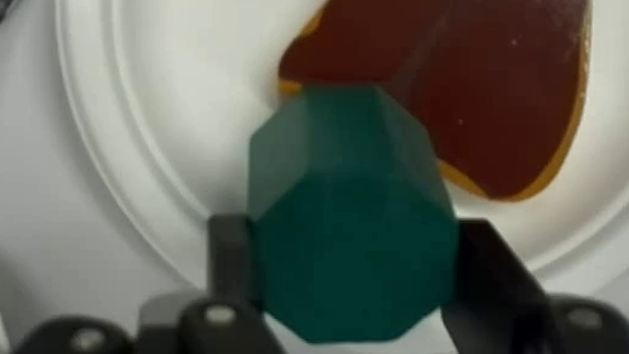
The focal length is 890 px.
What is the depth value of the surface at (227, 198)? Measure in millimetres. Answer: 198
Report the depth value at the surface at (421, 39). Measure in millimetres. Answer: 196
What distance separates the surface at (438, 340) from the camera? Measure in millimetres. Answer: 212
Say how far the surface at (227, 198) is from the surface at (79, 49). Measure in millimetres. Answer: 47
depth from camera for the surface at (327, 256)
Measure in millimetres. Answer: 158
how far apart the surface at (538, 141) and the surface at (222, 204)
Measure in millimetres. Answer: 69
